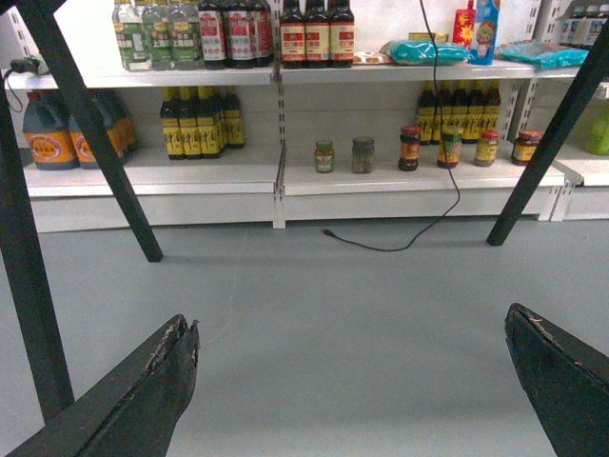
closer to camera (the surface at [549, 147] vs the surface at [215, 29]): the surface at [549, 147]
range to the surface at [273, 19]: 121.6 centimetres
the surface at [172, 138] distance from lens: 131.8 centimetres
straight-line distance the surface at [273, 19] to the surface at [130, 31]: 42.8 centimetres
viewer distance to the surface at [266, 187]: 119.1 centimetres
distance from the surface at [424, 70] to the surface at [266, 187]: 56.6 centimetres
